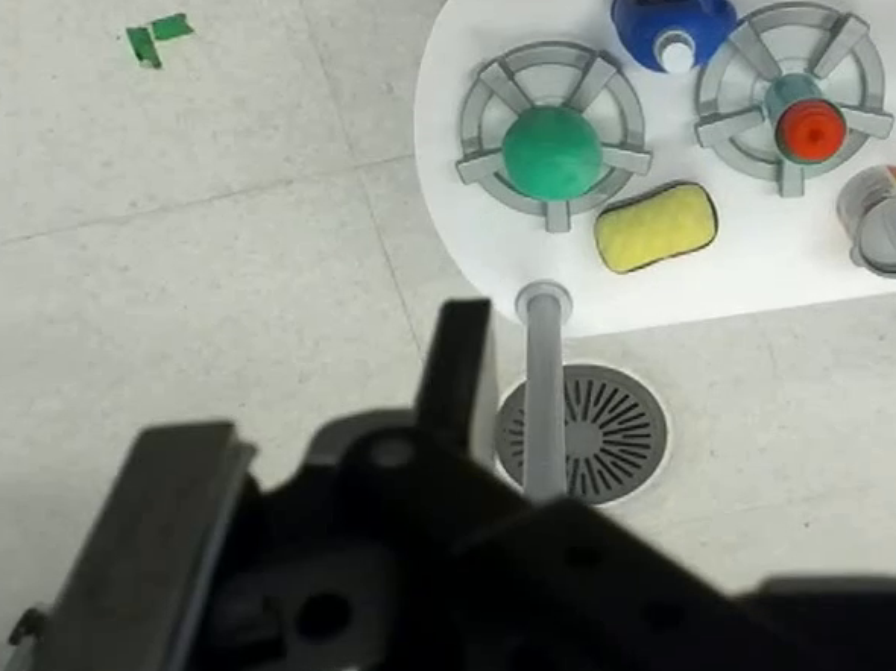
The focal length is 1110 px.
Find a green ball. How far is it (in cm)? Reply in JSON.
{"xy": [552, 154], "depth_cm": 77.4}
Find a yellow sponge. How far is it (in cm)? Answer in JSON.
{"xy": [656, 228], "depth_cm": 82.5}
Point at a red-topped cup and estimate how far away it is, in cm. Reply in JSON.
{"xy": [810, 129], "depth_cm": 74.7}
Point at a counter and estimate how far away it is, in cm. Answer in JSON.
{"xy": [770, 266], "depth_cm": 86.8}
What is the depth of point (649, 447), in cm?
161.3
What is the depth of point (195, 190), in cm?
141.8
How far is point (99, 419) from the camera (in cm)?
156.7
